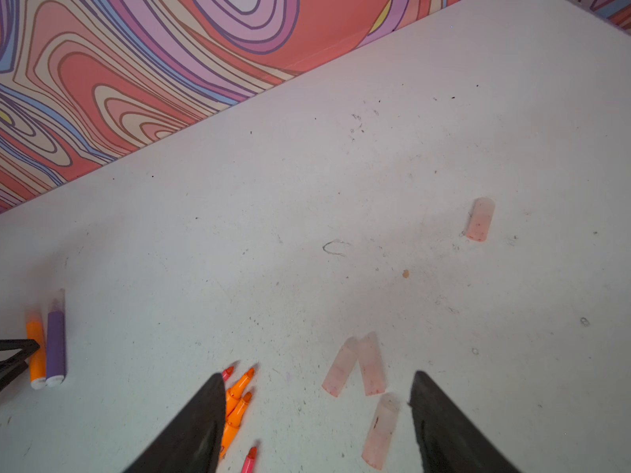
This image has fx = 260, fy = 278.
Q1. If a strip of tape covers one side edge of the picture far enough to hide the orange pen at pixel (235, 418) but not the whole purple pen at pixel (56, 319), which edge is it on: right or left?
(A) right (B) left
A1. A

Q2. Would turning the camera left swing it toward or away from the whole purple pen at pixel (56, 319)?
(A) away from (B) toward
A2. B

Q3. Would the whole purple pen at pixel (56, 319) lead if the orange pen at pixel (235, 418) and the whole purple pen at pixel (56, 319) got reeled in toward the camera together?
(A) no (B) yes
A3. A

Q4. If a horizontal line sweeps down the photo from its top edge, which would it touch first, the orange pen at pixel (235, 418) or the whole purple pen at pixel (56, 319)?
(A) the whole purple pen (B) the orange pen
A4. A

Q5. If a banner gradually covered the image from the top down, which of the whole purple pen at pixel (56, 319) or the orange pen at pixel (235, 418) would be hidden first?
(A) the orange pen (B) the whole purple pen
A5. B

